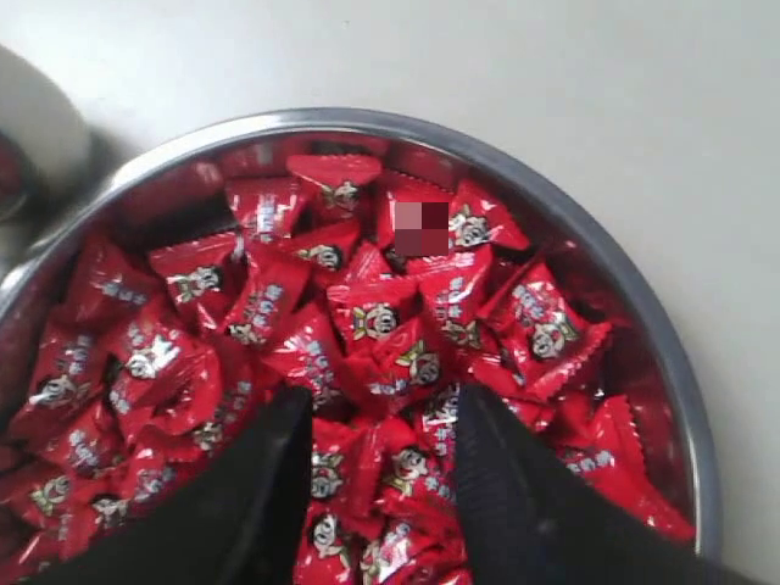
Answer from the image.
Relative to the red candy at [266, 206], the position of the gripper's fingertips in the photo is lower.
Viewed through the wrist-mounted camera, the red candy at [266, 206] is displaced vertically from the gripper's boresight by 1.9 cm up.
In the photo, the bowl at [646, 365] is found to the right of the gripper.
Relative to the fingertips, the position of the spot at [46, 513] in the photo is lower.
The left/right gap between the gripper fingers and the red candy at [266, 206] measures 4.1 cm to the left.
